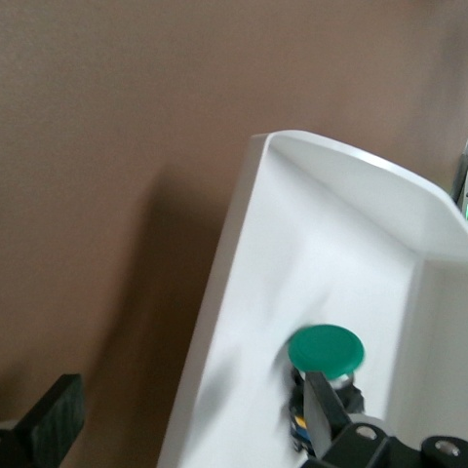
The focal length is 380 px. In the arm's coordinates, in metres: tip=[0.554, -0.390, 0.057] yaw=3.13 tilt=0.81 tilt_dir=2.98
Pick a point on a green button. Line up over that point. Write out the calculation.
Green button: pixel (330, 350)
Where the gripper would land: (110, 332)
Error right in the image ≈ 0.078 m
Error up in the image ≈ -0.009 m
Image right, in the arm's axes = (cos(yaw), sin(yaw)) = (cos(3.13), sin(3.13)) = (-1.000, 0.012)
Image up, in the arm's axes = (-sin(yaw), cos(yaw)) = (-0.012, -1.000)
Move = error right × image right + error up × image up = 0.078 × (-1.000, 0.012) + (-0.009) × (-0.012, -1.000) = (-0.078, 0.010) m
Target = tip + move = (0.554, -0.390) + (-0.078, 0.010) = (0.476, -0.380) m
Distance to move = √((-0.078)² + 0.010²) = 0.079 m
Lined up before moving (within 0.02 m)? 0.079 ≥ 0.02, so no
